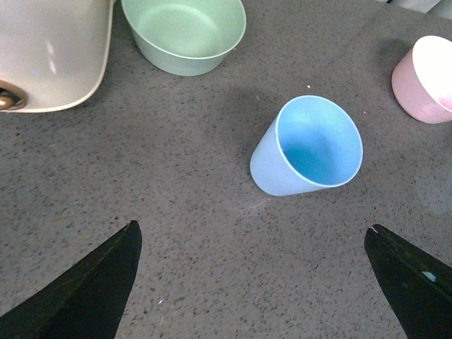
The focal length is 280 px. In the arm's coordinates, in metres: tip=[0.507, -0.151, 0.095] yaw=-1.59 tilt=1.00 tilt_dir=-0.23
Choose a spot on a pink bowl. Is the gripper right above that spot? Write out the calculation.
Pink bowl: at (417, 98)
Where the gripper would land: (175, 273)
Offset right in the picture ≈ 0.271 m
Offset up in the picture ≈ 0.213 m
Picture right, in the arm's axes = (cos(yaw), sin(yaw)) = (cos(-1.59), sin(-1.59)) = (-0.019, -1.000)
Picture up, in the arm's axes = (-sin(yaw), cos(yaw)) = (1.000, -0.019)
Move = offset right · picture right + offset up · picture up = 0.271 · (-0.019, -1.000) + 0.213 · (1.000, -0.019) = (0.208, -0.275) m
New position = tip + move = (0.507, -0.151) + (0.208, -0.275) = (0.715, -0.426) m
Length of the move = √(0.208² + (-0.275)²) = 0.345 m
Lined up (within 0.02 m)? 0.345 ≥ 0.02, so no
